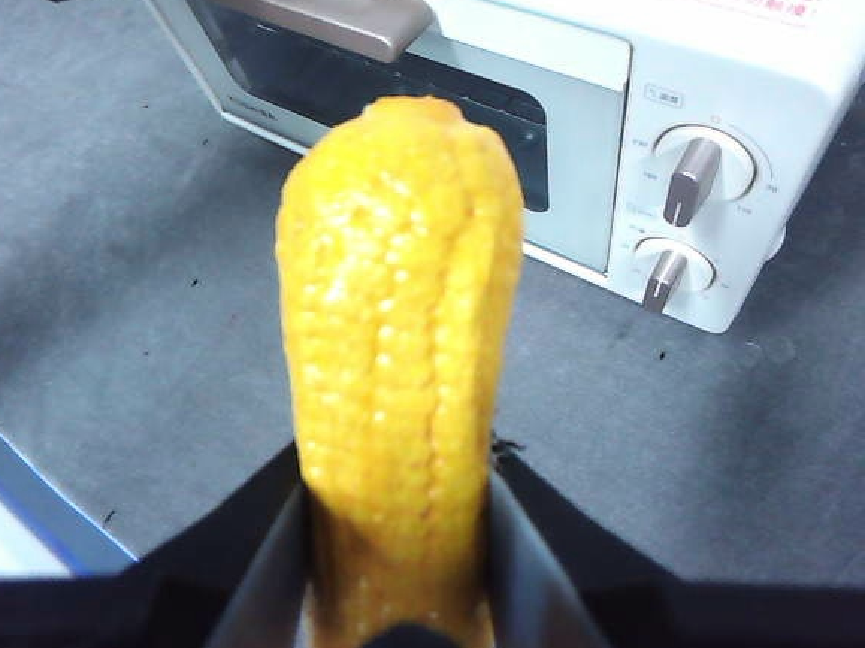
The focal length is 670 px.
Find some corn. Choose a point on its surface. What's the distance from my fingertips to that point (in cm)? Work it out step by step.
Where the fingertips would meet: at (398, 451), depth: about 13.4 cm
Corn: at (399, 354), depth: about 9.2 cm
Ahead = object depth - fingertip depth = 9.2 - 13.4 = -4.2 cm
Right of the fingertips: about 0.0 cm
Down from the fingertips: about -2.1 cm
Total distance = sqrt(ahead^2 + right^2 + down^2) = sqrt((-4.2)^2 + 0.0^2 + (-2.1)^2) = 4.7 cm
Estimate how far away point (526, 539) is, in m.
0.095
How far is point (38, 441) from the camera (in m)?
0.434
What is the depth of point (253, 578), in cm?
8.5
